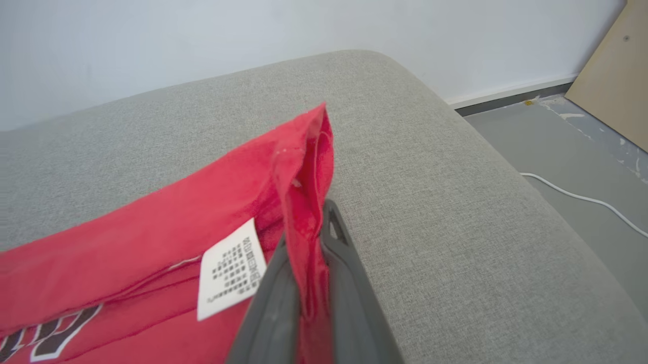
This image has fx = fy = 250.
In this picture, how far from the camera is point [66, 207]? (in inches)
8.2 inches
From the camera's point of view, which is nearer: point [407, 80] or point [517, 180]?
Point [517, 180]
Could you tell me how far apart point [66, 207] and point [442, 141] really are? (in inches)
13.8 inches
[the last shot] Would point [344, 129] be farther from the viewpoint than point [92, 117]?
No
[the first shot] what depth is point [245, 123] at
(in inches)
10.6 inches
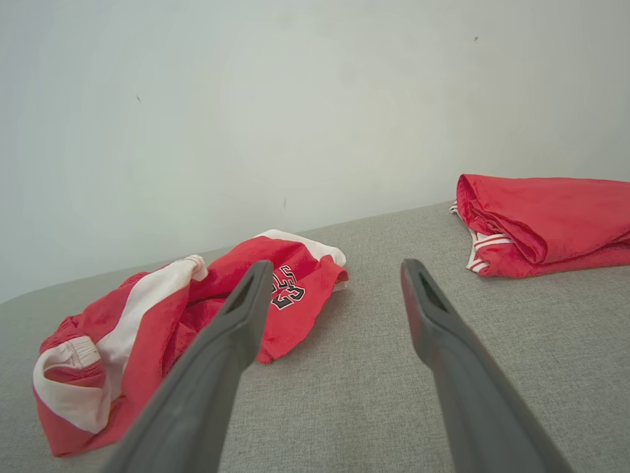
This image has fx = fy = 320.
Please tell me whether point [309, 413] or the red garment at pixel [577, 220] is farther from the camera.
The red garment at pixel [577, 220]
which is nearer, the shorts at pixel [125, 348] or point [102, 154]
The shorts at pixel [125, 348]
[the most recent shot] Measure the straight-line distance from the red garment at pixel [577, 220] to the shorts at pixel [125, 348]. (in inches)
15.8 inches
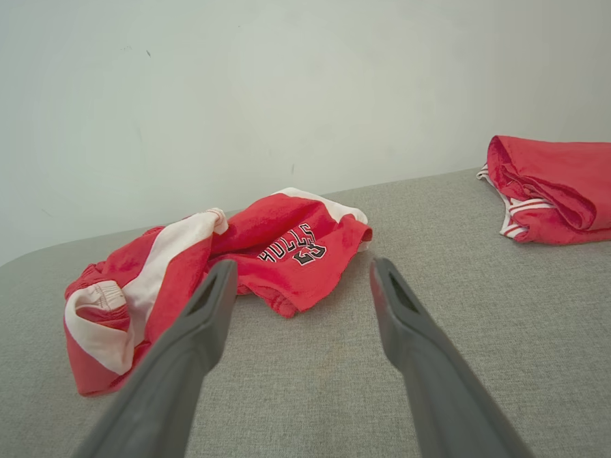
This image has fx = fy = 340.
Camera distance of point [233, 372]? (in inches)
9.2 inches
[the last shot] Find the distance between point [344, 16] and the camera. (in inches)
20.5 inches
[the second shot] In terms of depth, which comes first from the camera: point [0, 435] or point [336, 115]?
Point [0, 435]
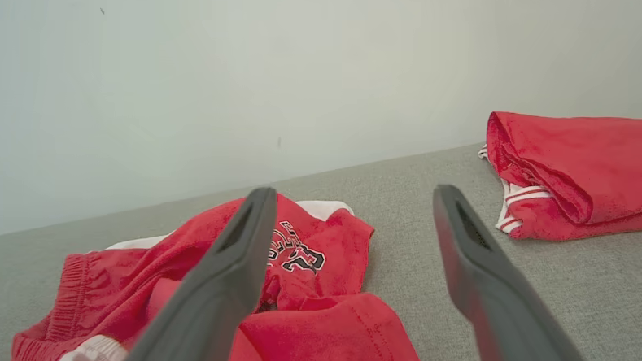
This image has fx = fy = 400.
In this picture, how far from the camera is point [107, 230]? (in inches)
18.8 inches
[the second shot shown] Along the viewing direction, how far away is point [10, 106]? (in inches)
24.6 inches
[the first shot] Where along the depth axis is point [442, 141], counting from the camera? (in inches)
9.4 inches
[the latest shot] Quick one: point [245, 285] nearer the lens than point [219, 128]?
Yes
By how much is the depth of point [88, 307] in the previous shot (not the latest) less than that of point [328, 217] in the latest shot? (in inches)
4.0 inches
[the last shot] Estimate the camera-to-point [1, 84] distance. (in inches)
26.0 inches
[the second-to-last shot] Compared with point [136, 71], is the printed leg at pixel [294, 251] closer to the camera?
Yes
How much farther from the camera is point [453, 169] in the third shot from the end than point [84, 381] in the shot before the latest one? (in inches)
13.3 inches
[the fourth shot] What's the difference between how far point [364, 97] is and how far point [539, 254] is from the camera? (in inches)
13.2 inches
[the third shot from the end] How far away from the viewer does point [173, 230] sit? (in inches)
27.3 inches
